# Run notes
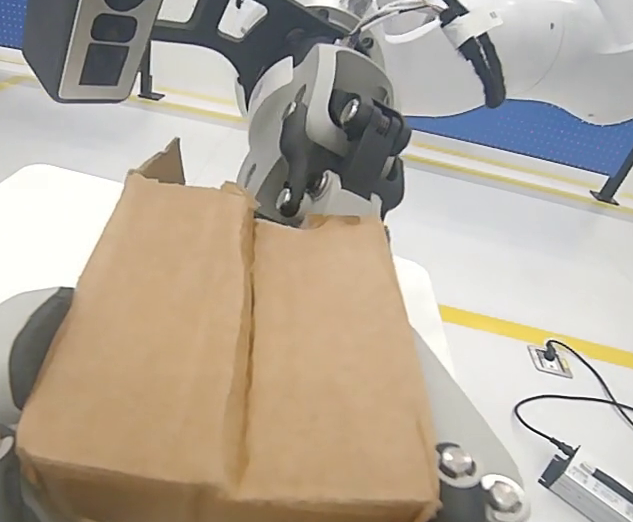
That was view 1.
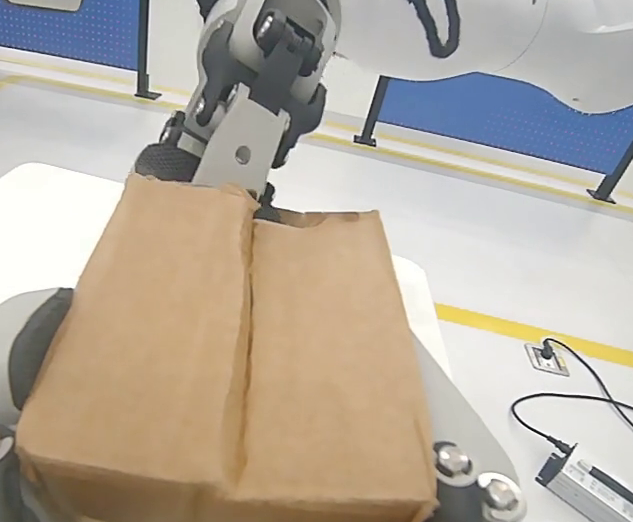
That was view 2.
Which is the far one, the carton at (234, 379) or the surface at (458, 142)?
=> surface at (458, 142)
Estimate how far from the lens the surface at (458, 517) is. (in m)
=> 0.076
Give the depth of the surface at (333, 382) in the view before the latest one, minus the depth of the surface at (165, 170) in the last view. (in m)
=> -0.090
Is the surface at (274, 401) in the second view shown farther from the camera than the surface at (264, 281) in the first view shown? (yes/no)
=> No.
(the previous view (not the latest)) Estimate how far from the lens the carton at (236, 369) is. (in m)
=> 0.087
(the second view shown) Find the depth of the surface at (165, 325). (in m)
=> 0.091
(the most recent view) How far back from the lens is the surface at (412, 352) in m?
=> 0.099
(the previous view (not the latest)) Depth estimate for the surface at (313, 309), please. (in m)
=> 0.104
